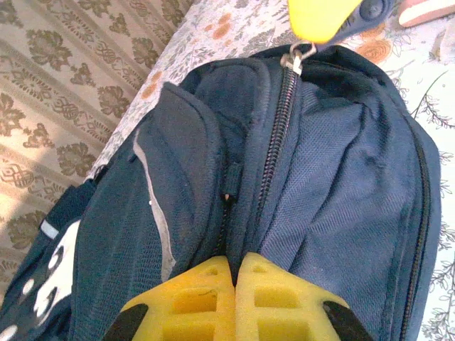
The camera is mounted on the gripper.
Say how far the tool tip is from the large dark navy fabric backpack near (308,170). (in metres) Digits only.
0.059
Follow the gripper's pointing line: does it get within 0.04 m of the metal zip slider near (291,60)?
No.
how far ahead of the gripper tips is the metal zip slider near (291,60) along its axis
(in metres) Digits only.
0.067
